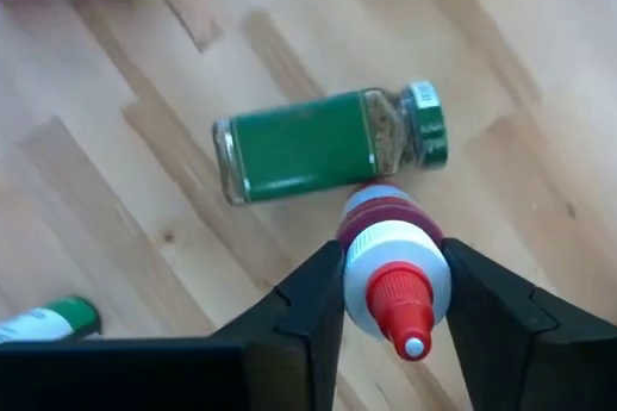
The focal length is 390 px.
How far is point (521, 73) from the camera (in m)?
0.217
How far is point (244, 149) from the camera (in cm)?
17.5
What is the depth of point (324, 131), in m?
0.175
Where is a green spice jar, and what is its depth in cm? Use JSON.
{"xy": [319, 143], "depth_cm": 17.6}
